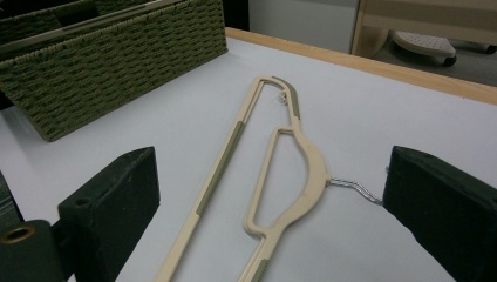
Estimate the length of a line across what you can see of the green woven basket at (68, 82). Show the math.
Physical span ≈ 36.3 cm
Opposite edges: (17, 105), (223, 22)
Span in pixels = √((223 - 17)² + (105 - 22)²) = 222 px
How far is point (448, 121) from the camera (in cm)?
33.0
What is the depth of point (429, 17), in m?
1.191
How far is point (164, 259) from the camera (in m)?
0.228
